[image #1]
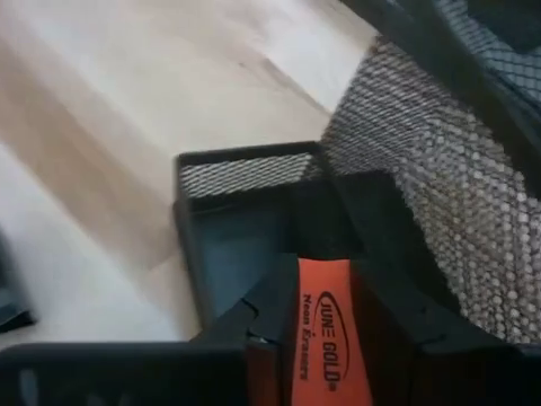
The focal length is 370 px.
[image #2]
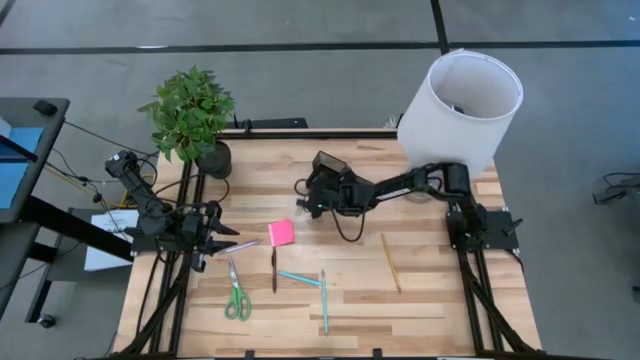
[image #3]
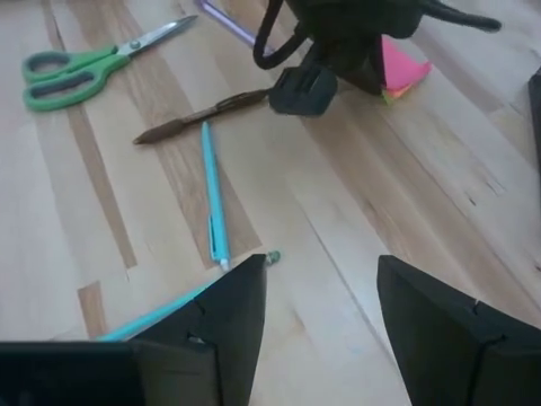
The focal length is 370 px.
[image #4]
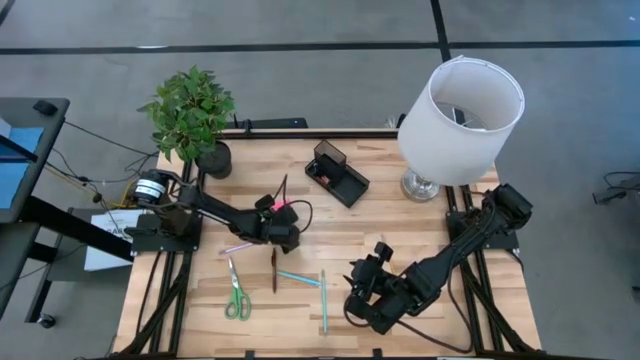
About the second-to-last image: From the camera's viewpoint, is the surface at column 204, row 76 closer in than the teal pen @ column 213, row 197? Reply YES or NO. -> NO
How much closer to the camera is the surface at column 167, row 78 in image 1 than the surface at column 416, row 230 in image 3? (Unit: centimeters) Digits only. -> 11.2
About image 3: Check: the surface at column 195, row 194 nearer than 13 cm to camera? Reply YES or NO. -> NO
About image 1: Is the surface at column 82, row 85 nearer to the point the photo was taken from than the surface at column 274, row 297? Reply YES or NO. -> NO
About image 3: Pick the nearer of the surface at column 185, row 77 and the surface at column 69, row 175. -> surface at column 69, row 175
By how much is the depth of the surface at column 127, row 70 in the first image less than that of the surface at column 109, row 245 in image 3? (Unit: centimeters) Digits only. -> 10.5
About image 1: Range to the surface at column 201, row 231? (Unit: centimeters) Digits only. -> 14.6
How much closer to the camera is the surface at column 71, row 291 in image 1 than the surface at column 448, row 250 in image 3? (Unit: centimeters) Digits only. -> 16.1
